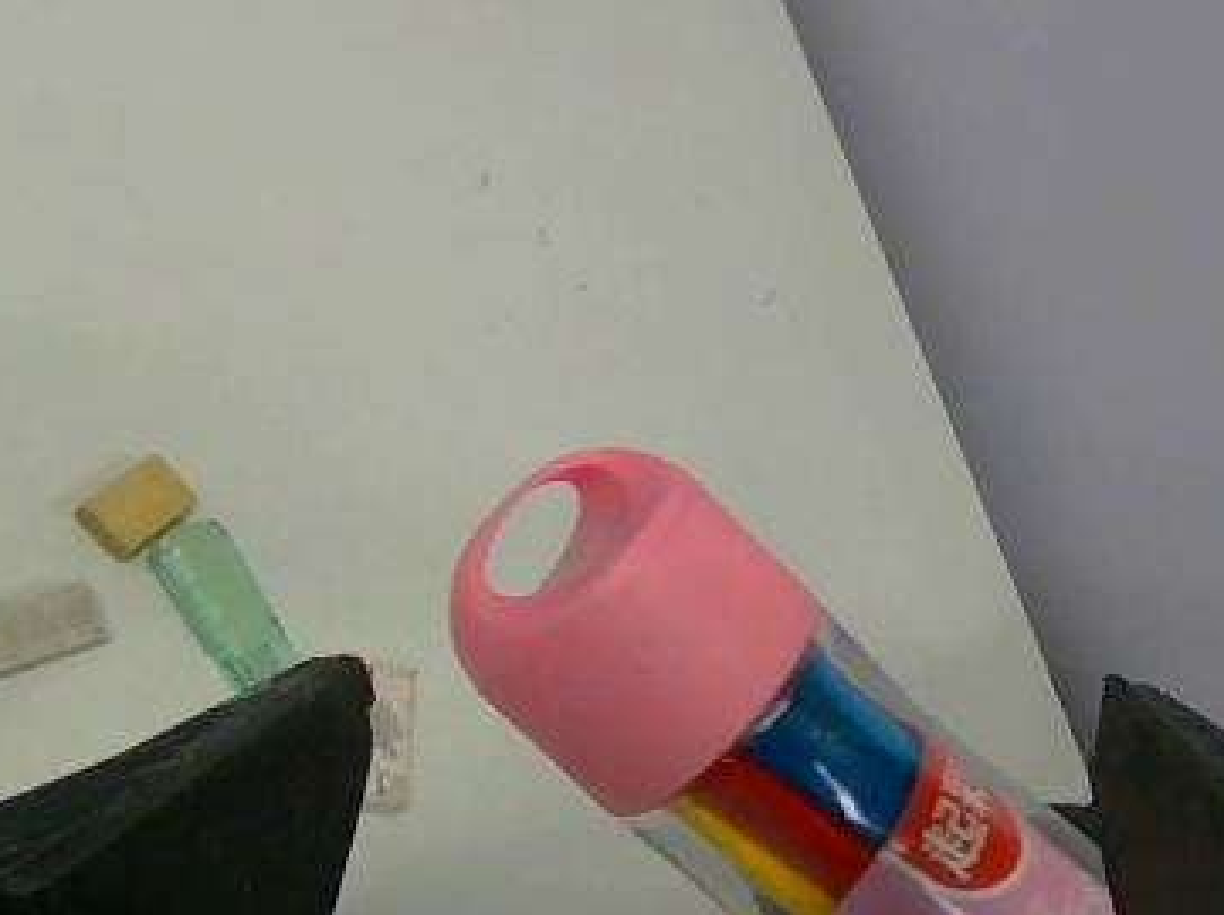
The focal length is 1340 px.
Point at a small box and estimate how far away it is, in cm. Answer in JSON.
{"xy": [147, 496], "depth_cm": 44.9}
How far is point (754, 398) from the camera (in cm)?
70.2
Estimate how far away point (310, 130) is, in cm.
56.0
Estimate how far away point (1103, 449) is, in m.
0.808
